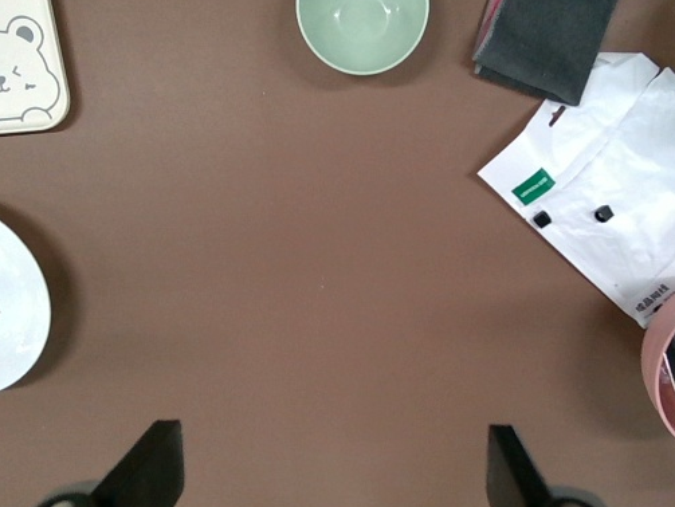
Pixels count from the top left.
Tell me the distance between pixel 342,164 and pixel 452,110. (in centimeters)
~12.8 centimeters.
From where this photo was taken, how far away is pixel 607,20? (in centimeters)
~49.1 centimeters.
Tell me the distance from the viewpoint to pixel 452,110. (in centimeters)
~53.3 centimeters.
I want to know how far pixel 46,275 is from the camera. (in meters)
~0.597 meters.
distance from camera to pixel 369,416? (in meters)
~0.615 meters.
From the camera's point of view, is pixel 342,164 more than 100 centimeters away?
No.
